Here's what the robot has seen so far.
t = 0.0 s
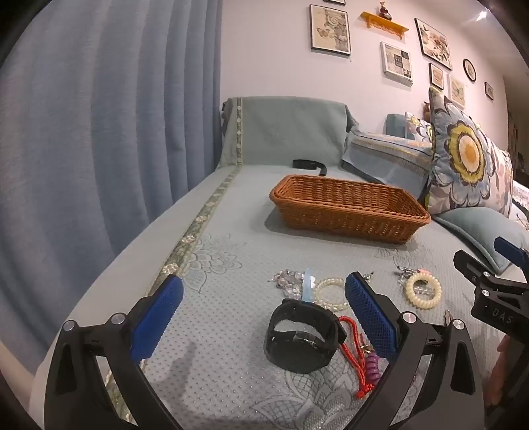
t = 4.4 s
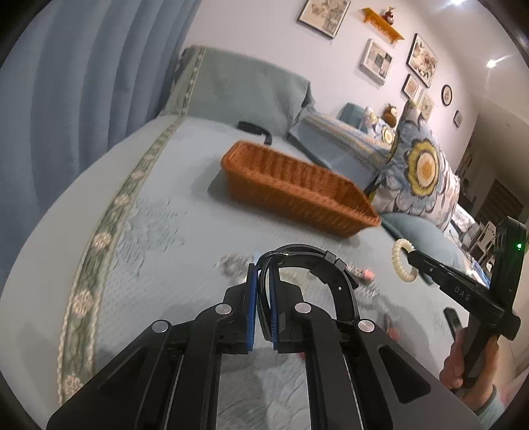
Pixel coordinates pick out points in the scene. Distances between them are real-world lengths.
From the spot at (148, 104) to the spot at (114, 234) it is 753 millimeters.
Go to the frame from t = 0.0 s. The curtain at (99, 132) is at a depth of 300 millimeters.
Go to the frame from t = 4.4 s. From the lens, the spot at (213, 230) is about 258 millimeters away.
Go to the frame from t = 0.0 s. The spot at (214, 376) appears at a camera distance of 126 millimeters.
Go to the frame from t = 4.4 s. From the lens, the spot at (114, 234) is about 192 millimeters away.
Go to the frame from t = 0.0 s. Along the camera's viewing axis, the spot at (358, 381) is 114 millimeters out.
